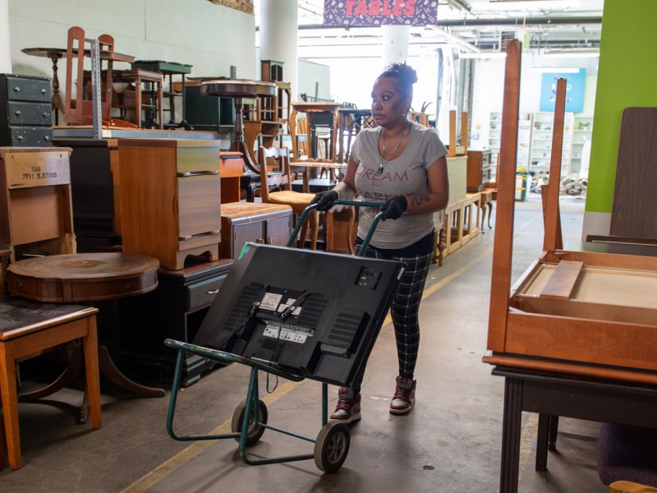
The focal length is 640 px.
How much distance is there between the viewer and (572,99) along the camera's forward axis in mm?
20047

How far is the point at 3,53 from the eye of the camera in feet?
18.0

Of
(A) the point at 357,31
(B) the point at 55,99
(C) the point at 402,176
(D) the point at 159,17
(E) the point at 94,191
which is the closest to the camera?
(C) the point at 402,176

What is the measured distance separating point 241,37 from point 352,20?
5.20m

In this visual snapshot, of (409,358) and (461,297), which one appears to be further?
(461,297)

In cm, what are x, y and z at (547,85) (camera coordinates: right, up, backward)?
(704, 516, -2056)

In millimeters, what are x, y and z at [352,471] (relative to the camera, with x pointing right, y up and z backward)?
(105, -972, -2766)

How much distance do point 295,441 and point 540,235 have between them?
25.9 ft

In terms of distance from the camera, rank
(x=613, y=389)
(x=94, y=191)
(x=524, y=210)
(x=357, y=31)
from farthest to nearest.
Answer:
(x=357, y=31), (x=524, y=210), (x=94, y=191), (x=613, y=389)

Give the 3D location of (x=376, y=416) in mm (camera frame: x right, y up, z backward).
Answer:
(250, -886, -3324)

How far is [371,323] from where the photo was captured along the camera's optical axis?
230cm

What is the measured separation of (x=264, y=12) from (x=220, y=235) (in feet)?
30.9

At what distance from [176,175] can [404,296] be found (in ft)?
4.58

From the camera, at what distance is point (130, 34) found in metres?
10.2

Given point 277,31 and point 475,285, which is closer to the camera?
point 475,285

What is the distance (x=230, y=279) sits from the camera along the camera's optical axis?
260 centimetres

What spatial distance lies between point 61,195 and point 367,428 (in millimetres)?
2133

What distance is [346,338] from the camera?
2.29 meters

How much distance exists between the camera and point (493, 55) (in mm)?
18094

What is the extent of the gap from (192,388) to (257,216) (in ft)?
4.27

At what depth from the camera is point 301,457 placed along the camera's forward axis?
8.91ft

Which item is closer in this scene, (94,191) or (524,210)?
(94,191)

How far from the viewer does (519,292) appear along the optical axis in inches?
70.6
